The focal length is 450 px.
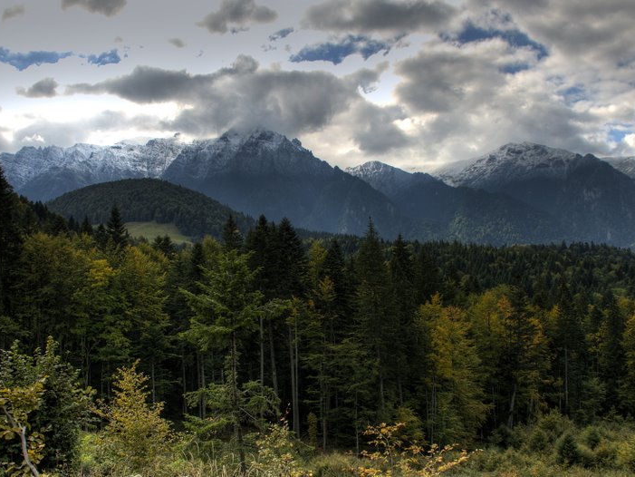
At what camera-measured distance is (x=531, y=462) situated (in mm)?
33870

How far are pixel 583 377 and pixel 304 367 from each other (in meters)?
44.6

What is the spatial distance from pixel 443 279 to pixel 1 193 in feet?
170

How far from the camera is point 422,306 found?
44596 mm

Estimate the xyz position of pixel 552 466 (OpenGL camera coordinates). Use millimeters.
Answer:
(15829, -15517, -32327)

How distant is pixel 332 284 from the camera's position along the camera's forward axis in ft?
127

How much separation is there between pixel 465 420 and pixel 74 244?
41.2 m

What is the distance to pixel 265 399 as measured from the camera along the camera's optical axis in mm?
21672

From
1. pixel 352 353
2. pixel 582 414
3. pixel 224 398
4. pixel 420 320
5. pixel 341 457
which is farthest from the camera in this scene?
pixel 582 414

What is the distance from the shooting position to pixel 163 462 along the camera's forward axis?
449 inches

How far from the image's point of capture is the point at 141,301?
37453mm

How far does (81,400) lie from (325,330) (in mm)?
29532

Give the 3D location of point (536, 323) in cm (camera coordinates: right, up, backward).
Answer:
(2388, -934, -5209)

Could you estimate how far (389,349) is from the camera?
126 ft

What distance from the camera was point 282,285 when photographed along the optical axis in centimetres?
3585

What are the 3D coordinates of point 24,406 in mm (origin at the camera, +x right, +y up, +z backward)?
(-3586, -2063, -5276)

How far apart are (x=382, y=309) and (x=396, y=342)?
3.40 meters

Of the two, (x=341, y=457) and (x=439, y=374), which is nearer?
(x=341, y=457)

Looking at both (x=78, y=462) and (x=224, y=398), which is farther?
(x=224, y=398)

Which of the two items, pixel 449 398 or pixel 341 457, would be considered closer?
pixel 341 457

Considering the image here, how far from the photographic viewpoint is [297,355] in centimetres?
3798

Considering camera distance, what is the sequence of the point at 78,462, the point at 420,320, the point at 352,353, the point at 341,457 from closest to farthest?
1. the point at 78,462
2. the point at 341,457
3. the point at 352,353
4. the point at 420,320

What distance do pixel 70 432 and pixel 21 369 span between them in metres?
2.00
